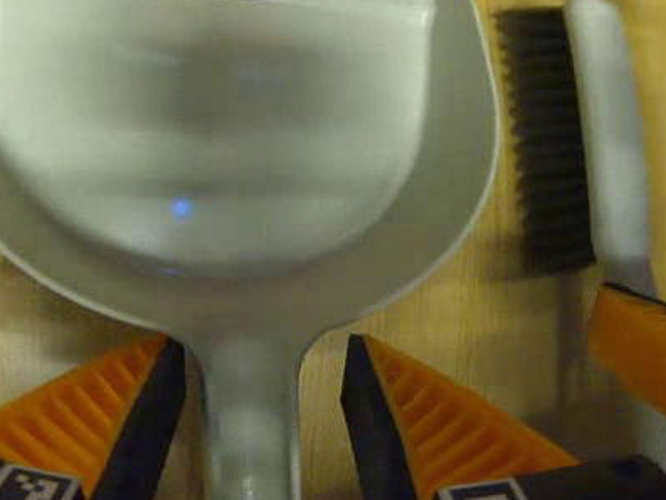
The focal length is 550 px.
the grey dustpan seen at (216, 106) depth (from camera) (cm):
16.8
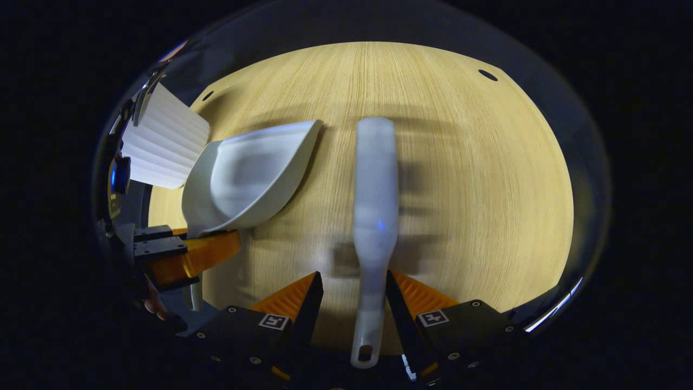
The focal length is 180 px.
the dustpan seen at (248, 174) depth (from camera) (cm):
19.3
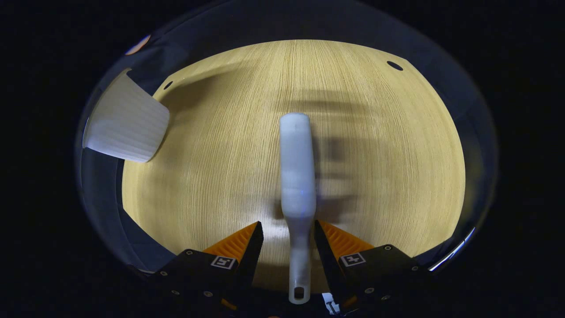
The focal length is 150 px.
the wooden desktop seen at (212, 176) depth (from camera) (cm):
18.2
